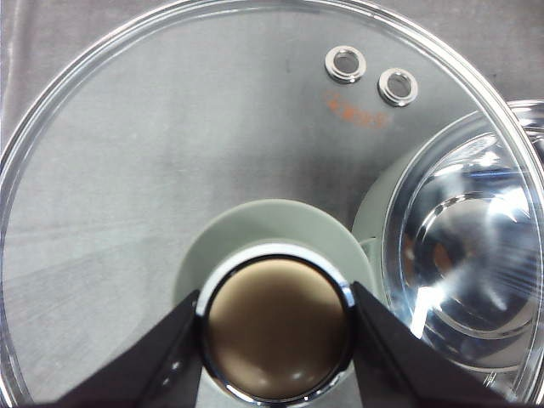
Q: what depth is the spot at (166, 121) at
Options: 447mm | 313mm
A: 447mm
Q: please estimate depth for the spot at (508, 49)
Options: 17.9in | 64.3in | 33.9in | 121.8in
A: 17.9in
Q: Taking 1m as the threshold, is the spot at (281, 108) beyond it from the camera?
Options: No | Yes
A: No
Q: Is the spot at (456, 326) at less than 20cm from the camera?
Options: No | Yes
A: No
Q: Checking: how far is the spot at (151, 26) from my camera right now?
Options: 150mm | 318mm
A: 150mm
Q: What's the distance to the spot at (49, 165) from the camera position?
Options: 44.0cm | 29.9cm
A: 44.0cm
